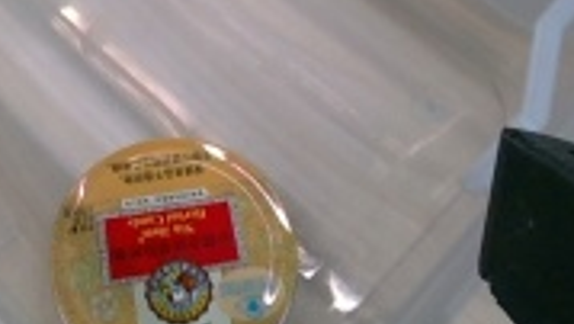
Range to the point at (431, 222)? about 9.5 inches
Need the farther of the point at (405, 17) and the point at (30, 315) from the camera. the point at (405, 17)
Which sits in front relative to the camera, the point at (367, 322) or the point at (290, 11)? the point at (367, 322)
Tell me if the point at (177, 309) is nearer to the camera than 11 inches. yes
Along the viewing direction, how far away is the point at (187, 91)? about 9.7 inches
